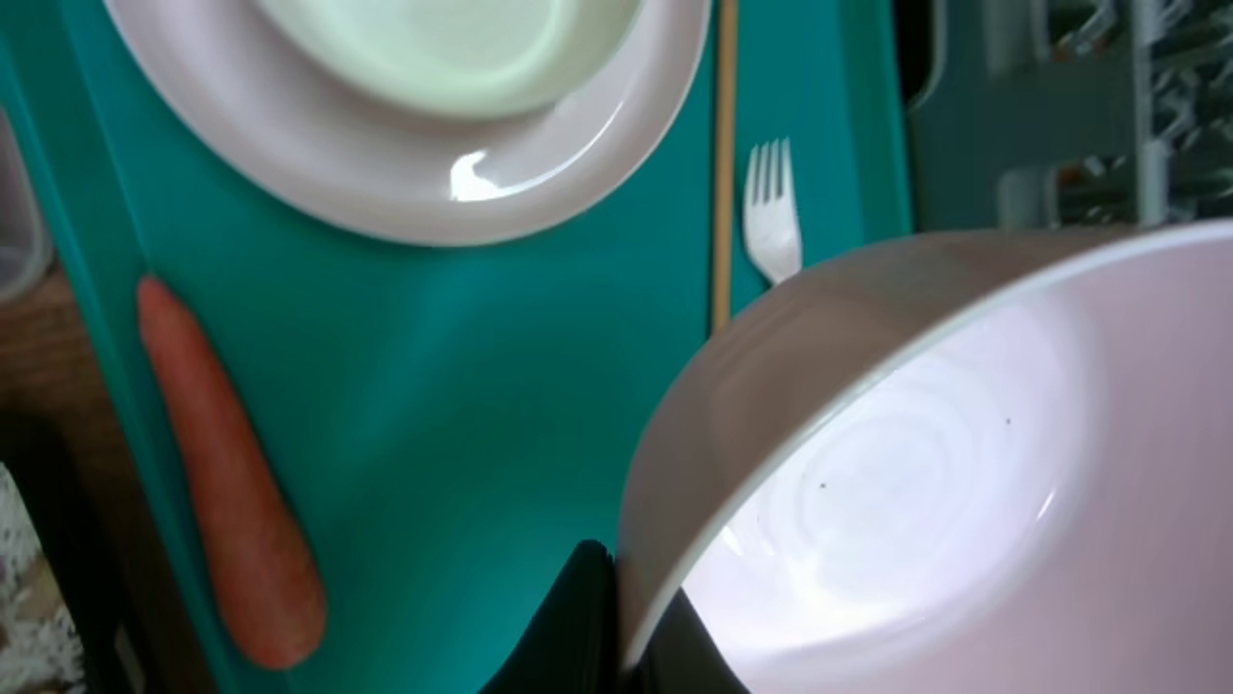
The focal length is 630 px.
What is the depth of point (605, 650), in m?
0.07
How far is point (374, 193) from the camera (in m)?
0.20
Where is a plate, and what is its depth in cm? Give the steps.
Position in the image: (405, 176)
Endpoints: (189, 123), (669, 123)
Span in pixels = 669 - 189 = 480 px
Physical span: about 15.0 cm
Distance from the camera = focal length * physical span / span in pixels = 630 * 15.0 / 480 = 19.7 cm
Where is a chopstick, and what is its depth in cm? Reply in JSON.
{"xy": [725, 51], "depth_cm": 24.5}
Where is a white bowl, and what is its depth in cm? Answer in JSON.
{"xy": [465, 58], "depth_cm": 21.2}
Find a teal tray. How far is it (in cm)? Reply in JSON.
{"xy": [451, 374], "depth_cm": 22.9}
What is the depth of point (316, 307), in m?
0.21
